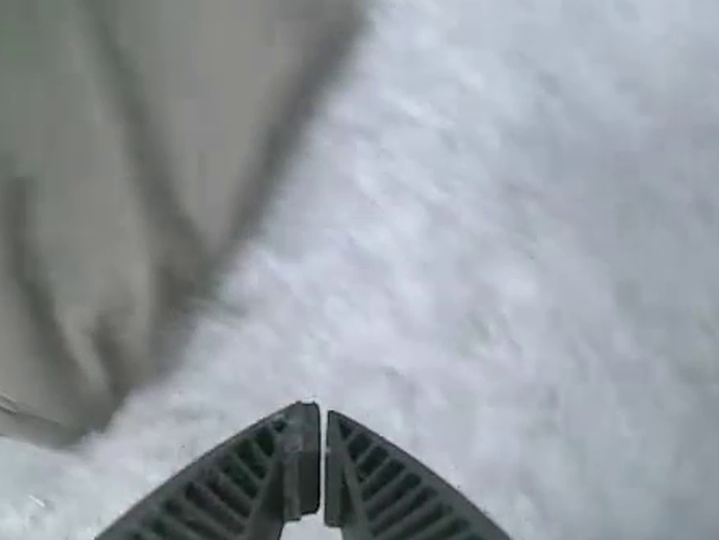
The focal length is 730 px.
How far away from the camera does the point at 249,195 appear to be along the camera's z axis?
0.739ft

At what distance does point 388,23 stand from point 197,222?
0.08 m

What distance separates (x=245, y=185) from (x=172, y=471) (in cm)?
9.8

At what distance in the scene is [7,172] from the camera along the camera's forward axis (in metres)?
0.22

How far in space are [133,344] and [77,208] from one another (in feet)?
0.15

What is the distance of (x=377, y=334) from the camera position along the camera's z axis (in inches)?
9.26

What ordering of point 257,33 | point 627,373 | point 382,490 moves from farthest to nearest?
point 627,373
point 257,33
point 382,490

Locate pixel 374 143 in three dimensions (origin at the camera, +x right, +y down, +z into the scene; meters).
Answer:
(0.004, -0.038, 0.224)

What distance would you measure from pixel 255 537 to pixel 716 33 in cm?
20.1

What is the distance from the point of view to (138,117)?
220 mm

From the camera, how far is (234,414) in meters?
0.24

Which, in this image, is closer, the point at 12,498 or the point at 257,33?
the point at 257,33

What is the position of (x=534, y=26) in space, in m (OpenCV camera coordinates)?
(0.051, -0.071, 0.219)

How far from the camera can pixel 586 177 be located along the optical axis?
228 mm

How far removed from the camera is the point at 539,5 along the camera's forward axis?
0.714ft

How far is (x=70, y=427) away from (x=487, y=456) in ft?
0.45

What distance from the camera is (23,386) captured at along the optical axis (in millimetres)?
234

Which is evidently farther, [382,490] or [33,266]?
[33,266]

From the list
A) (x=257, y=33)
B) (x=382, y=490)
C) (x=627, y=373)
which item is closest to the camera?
(x=382, y=490)

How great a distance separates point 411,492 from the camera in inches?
4.23

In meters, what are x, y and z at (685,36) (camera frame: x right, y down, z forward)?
(0.097, -0.069, 0.220)

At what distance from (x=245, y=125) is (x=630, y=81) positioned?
4.57 inches
